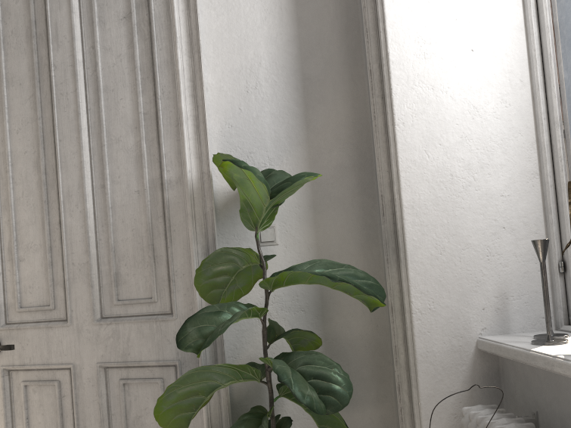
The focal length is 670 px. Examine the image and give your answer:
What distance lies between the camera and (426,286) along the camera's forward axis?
7.12 feet

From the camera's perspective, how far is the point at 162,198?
8.46 ft

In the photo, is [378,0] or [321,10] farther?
[321,10]

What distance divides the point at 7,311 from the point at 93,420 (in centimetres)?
62

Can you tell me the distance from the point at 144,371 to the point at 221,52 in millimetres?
1264

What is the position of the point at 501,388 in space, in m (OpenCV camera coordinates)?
(0.69, 0.56, 2.15)

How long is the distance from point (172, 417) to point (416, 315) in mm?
888

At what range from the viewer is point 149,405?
101 inches

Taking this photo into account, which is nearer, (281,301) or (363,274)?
(363,274)

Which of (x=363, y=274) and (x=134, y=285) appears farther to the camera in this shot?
(x=134, y=285)

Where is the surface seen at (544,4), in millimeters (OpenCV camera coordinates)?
(819, -662, 2199)

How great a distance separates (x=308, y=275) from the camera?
2066 mm

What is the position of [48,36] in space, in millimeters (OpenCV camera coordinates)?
(-995, -742, 2810)

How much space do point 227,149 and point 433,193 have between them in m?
0.80

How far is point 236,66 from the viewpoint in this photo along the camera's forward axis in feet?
8.45

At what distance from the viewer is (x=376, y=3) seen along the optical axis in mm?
2322

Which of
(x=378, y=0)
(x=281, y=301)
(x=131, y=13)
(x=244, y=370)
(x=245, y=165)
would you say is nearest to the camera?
(x=245, y=165)

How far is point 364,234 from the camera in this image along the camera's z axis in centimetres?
254

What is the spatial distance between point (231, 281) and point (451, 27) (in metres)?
1.12

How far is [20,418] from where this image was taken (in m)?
2.76

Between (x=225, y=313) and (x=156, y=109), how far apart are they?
38.3 inches

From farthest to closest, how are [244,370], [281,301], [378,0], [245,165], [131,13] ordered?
1. [131,13]
2. [281,301]
3. [378,0]
4. [244,370]
5. [245,165]

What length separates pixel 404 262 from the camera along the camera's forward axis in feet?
7.17
